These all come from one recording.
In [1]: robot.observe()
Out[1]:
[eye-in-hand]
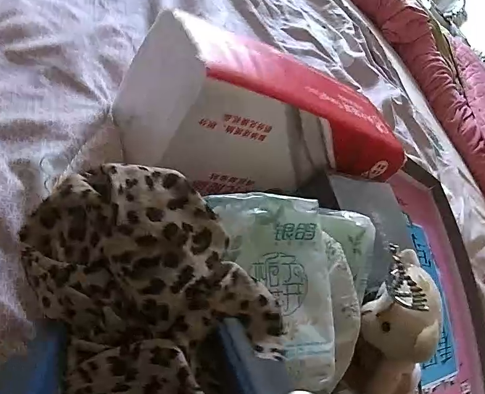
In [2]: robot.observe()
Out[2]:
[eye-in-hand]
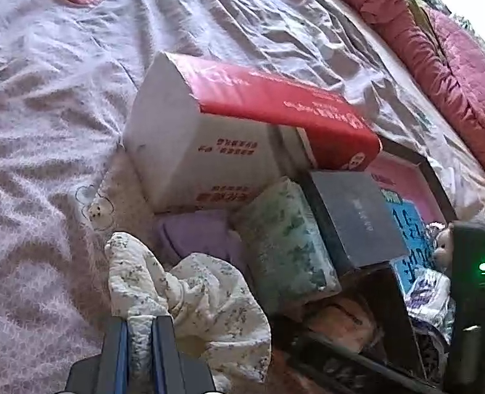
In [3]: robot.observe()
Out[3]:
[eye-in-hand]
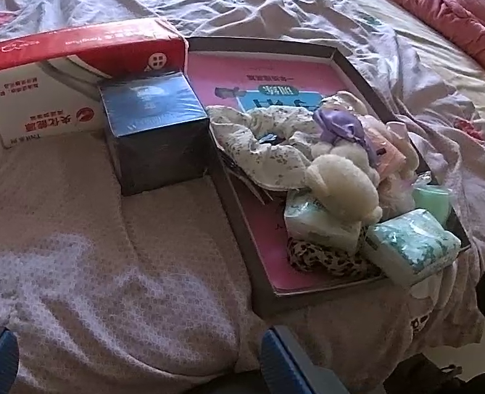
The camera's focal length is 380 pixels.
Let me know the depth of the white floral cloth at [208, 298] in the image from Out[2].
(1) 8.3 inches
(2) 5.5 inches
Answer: (2) 5.5 inches
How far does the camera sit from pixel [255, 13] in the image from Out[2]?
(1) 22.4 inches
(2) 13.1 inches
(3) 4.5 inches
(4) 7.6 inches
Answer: (1) 22.4 inches
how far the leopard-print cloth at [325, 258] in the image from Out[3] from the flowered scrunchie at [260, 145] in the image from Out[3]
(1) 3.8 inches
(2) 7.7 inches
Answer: (1) 3.8 inches
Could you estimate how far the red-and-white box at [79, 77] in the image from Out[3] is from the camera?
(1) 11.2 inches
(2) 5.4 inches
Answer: (1) 11.2 inches
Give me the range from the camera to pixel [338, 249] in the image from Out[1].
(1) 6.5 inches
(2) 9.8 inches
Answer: (1) 6.5 inches
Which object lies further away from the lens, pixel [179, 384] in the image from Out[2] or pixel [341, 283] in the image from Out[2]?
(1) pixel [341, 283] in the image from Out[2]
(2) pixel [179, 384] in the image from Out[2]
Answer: (1) pixel [341, 283] in the image from Out[2]
